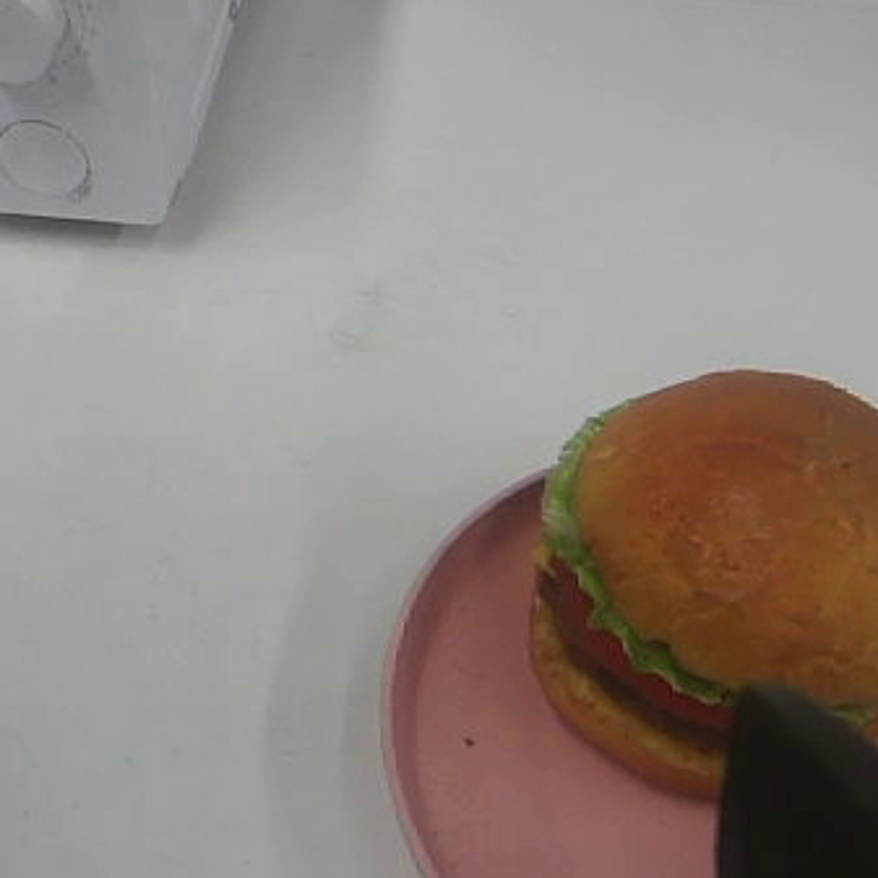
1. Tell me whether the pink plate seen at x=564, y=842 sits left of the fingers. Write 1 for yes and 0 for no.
0
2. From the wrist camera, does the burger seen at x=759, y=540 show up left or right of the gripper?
right
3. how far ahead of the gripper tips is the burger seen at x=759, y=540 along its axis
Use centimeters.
approximately 18.7 centimeters
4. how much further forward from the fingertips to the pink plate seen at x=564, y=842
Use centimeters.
approximately 19.5 centimeters
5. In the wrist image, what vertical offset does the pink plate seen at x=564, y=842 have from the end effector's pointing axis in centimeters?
16.4 centimeters down
